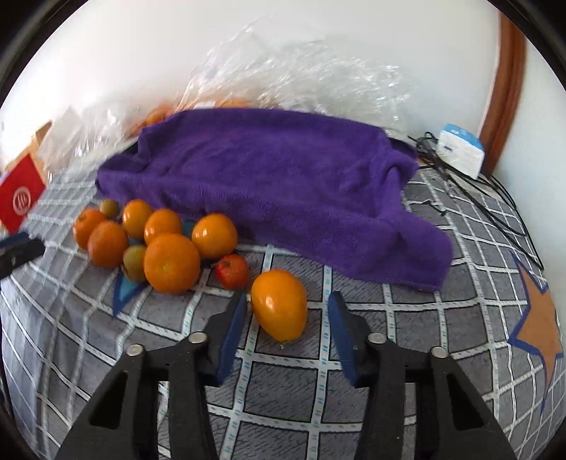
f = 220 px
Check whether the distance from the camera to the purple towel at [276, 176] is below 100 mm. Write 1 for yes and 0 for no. 0
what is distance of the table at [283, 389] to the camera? 97 mm.
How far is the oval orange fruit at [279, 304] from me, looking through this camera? 109 mm.
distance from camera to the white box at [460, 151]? 256 mm.
